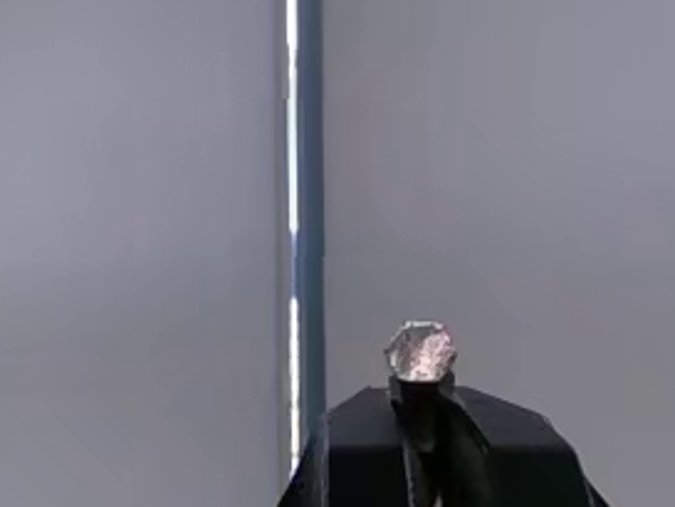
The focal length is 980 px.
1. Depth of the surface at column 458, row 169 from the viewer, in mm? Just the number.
799
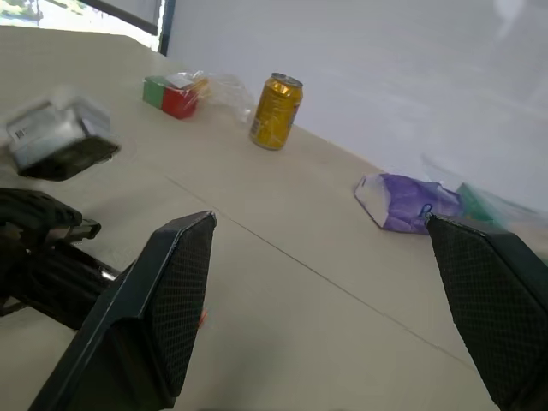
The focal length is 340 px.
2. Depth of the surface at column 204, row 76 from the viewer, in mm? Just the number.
604
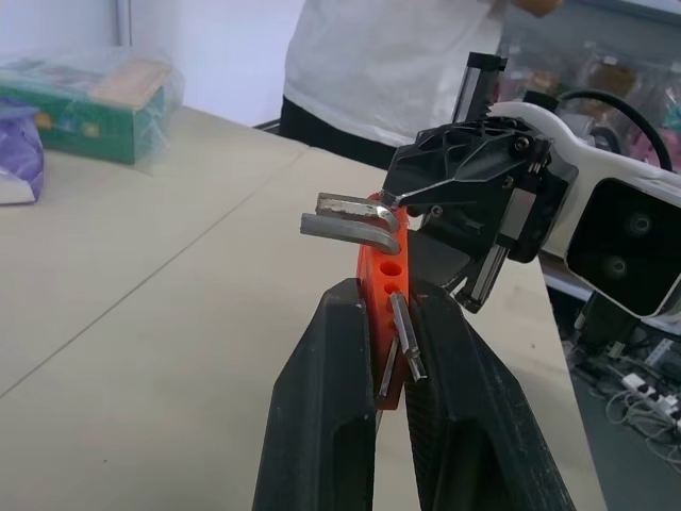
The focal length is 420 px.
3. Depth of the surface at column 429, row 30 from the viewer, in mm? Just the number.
699
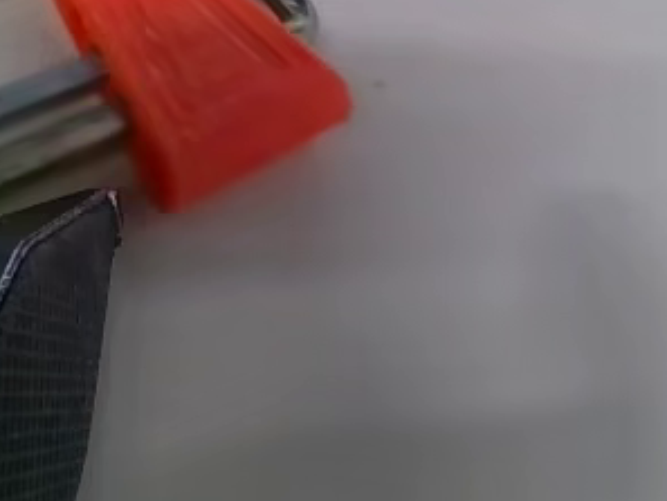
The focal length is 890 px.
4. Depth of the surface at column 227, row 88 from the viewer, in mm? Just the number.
113
